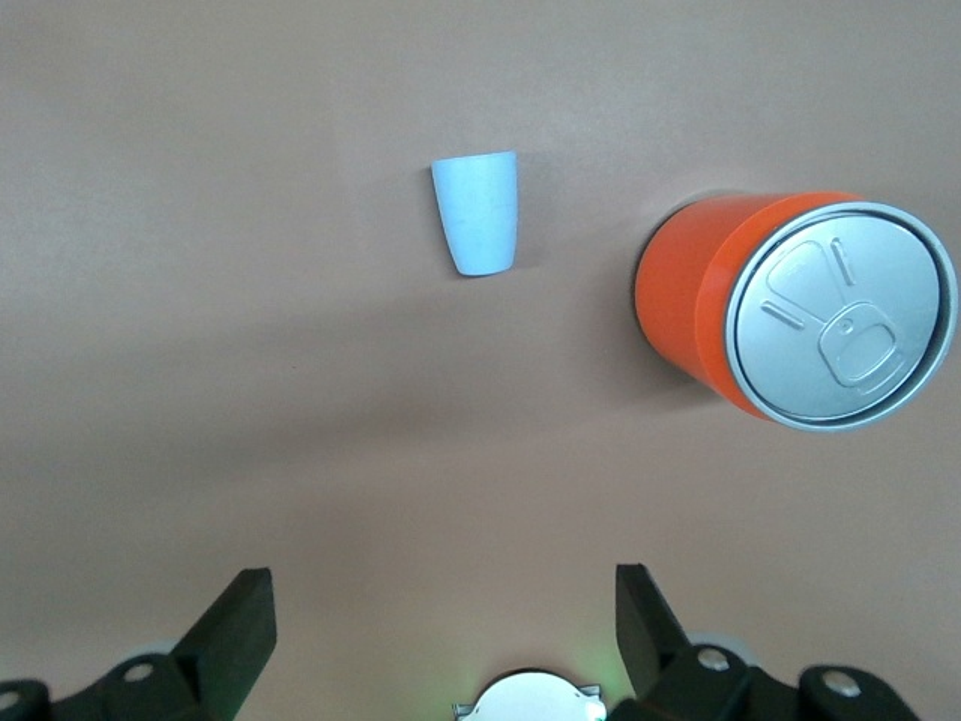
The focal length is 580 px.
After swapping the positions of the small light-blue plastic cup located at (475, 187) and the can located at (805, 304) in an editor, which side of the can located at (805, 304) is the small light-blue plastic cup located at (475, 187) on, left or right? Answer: right
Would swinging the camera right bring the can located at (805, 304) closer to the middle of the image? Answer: yes
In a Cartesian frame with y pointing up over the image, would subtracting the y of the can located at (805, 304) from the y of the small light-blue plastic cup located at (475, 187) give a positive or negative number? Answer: positive
